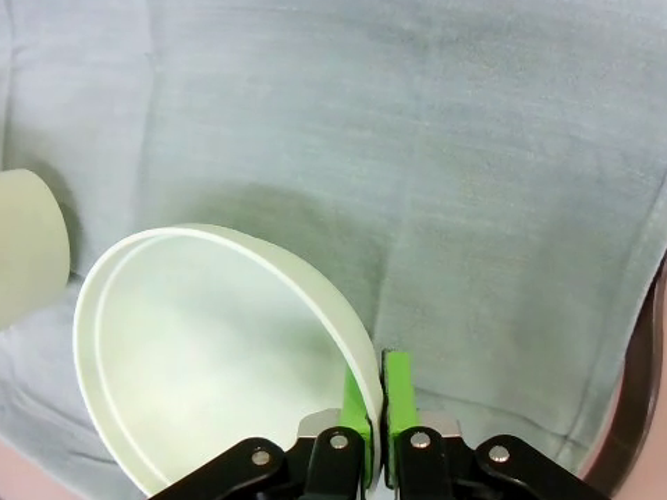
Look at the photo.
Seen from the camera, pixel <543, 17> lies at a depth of 12.8 cm.
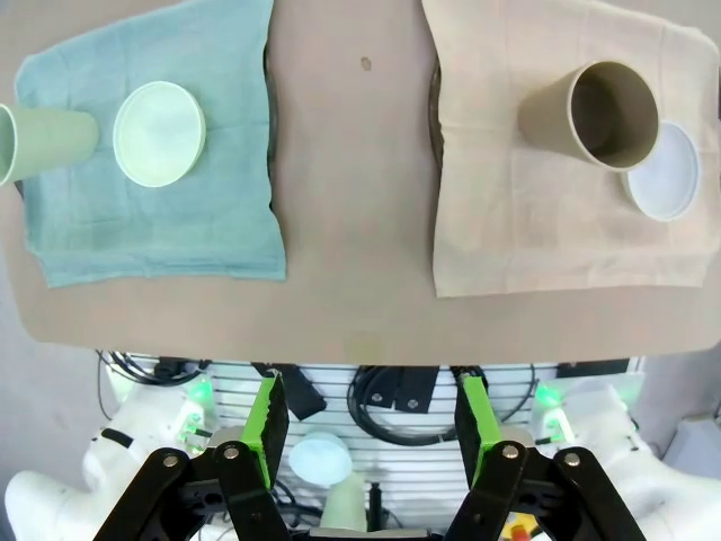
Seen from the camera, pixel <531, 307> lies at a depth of 47.4 cm.
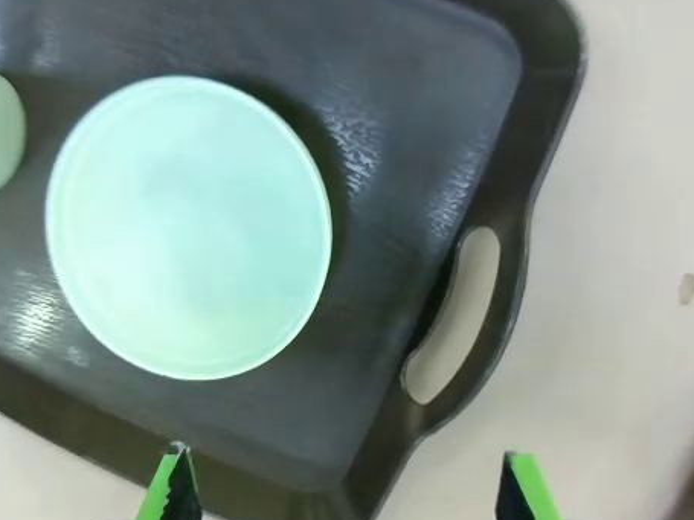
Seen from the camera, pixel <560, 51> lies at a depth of 19.8 cm.
